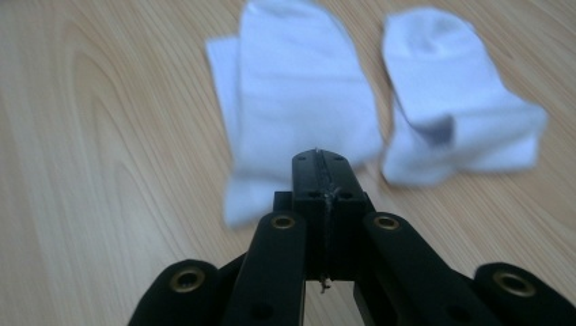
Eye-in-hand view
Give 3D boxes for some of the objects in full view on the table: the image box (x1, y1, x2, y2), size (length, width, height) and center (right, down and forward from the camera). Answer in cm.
1. white sock: [382, 7, 547, 186], [12.1, 9.3, 2.5], [11.0, -4.5, 19.2] cm

